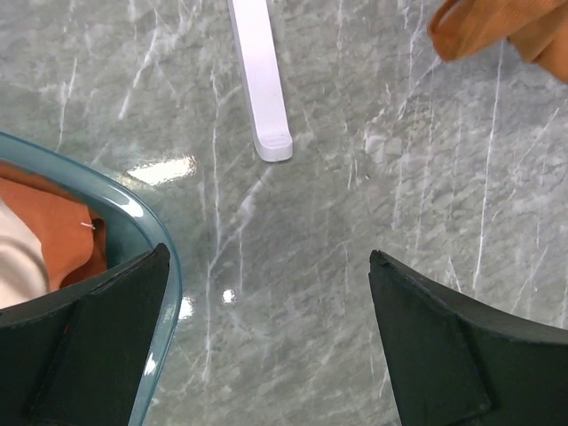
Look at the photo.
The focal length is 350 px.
Q1. How far forward along the approach axis does the orange fabric at (533, 35) sit relative to the gripper's fingertips?
A1. Approx. 16.2 cm.

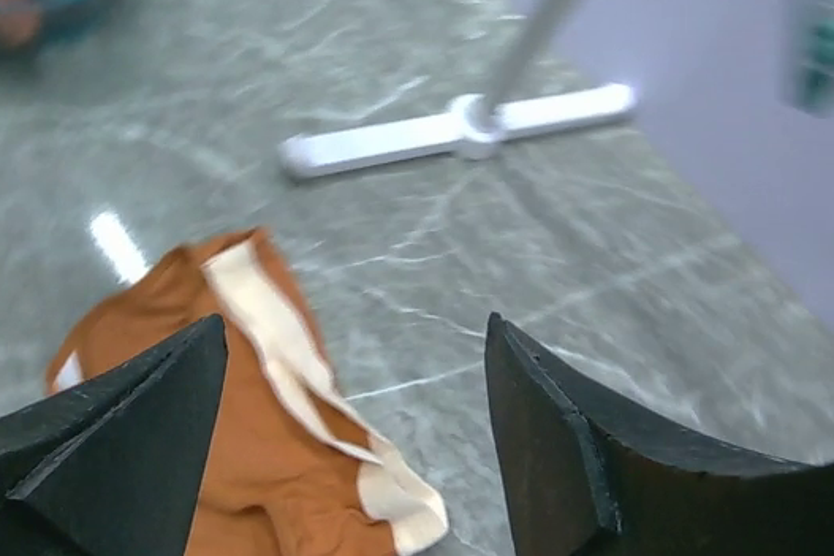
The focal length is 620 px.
Q2. How far forward along the approach axis does the underwear at (310, 504) sit relative to the gripper's fingertips?
A2. Approx. 5.4 cm.

